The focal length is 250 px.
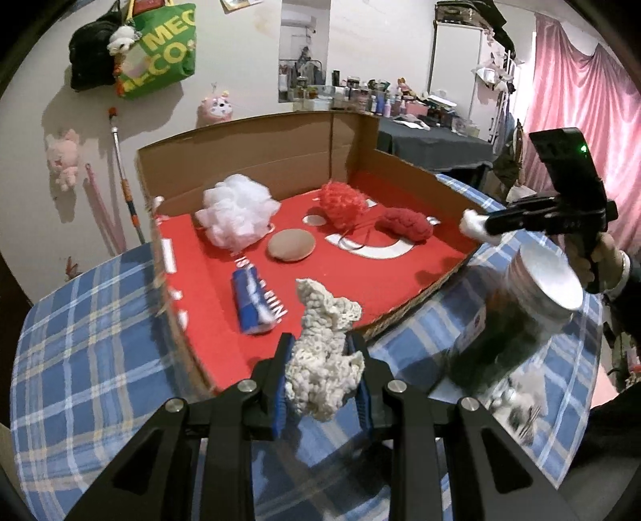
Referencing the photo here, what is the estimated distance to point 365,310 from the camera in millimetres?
226

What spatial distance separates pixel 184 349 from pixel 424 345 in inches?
7.42

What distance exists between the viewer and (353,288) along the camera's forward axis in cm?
24.5

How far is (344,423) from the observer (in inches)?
6.07

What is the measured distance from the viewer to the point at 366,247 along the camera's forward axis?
0.294m

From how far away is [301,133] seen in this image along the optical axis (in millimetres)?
313

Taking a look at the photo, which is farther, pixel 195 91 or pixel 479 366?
pixel 195 91

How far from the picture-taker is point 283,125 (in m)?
0.290

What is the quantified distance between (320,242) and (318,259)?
0.033 m

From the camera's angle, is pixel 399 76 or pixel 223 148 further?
pixel 399 76

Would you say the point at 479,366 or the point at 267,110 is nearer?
the point at 479,366

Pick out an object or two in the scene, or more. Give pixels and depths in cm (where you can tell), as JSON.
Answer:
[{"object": "red-lined cardboard box", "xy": [240, 160], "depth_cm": 28.8}, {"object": "red mesh pouf", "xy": [350, 201]}, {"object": "white mesh pouf", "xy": [236, 217]}, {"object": "cream knitted cloth", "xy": [321, 369], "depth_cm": 9.2}, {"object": "metal lid", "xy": [541, 281]}]

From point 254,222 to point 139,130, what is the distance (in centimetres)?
102.8

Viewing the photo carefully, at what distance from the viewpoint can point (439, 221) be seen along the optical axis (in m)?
0.319

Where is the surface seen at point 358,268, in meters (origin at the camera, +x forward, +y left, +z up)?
(0.267, -0.041, 0.011)

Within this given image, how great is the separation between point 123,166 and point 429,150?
4.435 ft

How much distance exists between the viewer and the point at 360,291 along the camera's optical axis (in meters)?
0.243

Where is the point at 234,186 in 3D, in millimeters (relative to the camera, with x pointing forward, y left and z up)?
(259, 100, 106)
